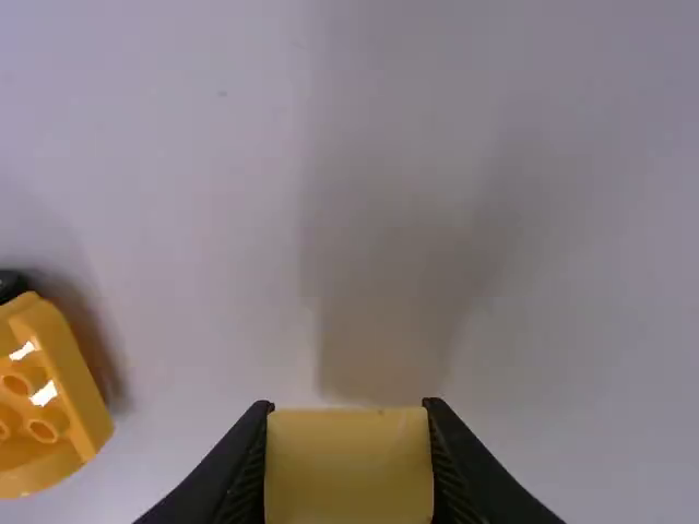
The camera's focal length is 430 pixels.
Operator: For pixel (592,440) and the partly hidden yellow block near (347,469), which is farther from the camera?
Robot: Pixel (592,440)
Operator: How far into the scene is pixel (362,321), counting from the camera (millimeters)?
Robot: About 111 millimeters
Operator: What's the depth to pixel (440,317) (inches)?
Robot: About 4.2 inches
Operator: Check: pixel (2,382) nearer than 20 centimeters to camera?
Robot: Yes
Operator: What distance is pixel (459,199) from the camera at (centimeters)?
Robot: About 9.2 centimeters
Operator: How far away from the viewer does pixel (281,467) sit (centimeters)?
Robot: About 8.0 centimeters
